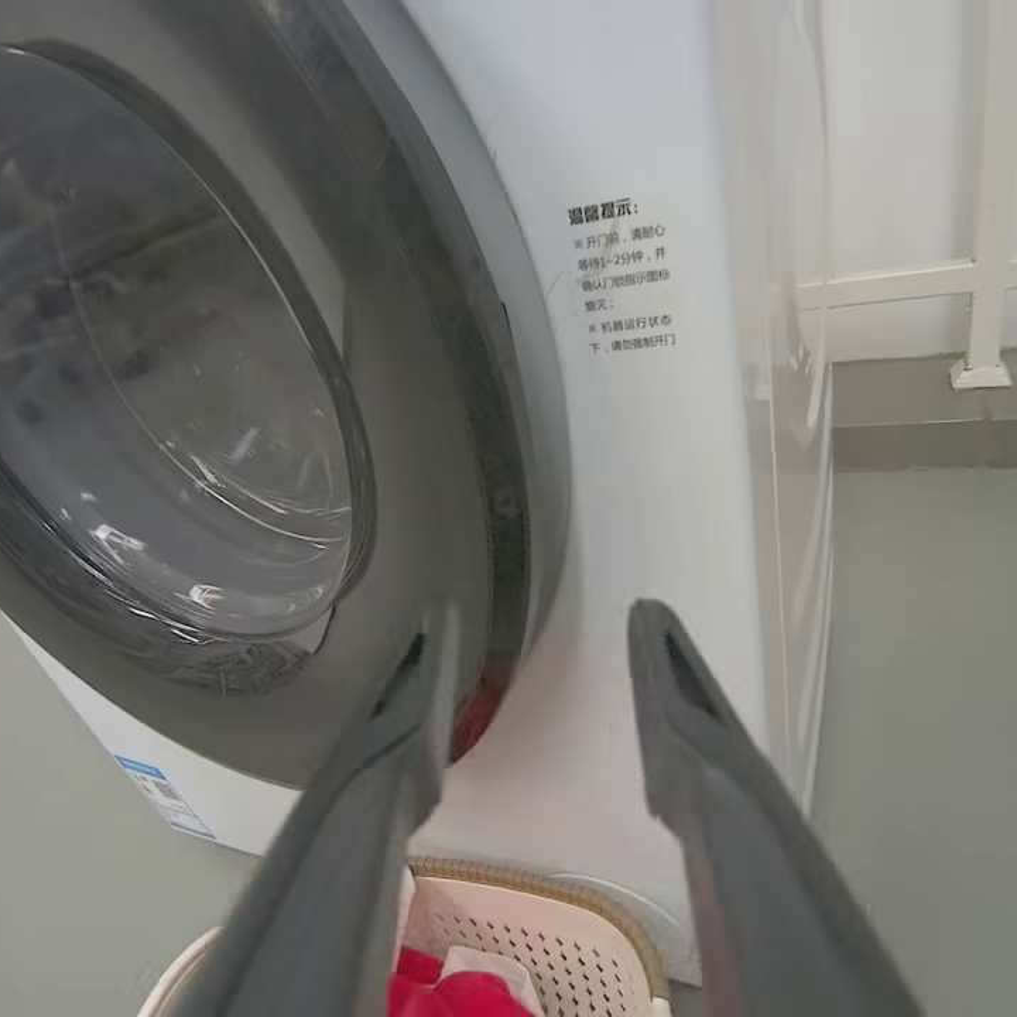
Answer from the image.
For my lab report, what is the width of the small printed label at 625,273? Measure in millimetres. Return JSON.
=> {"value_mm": 37}
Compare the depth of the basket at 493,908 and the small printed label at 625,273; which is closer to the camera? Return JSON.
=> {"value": "small printed label"}
